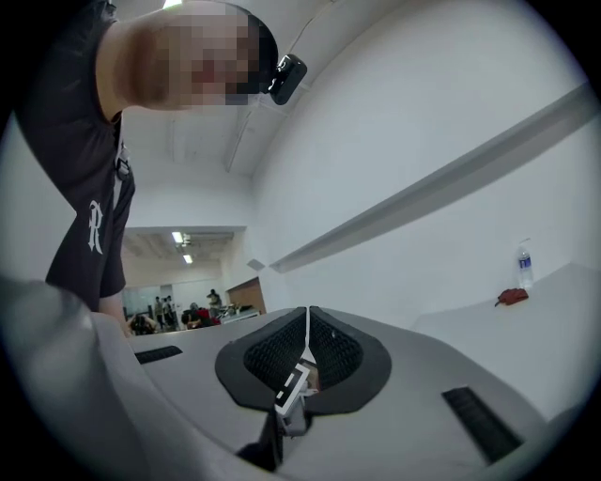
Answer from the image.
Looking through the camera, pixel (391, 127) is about fifty-six centimetres away.
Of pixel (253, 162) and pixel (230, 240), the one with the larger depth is pixel (230, 240).
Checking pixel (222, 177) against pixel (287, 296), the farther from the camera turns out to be pixel (222, 177).
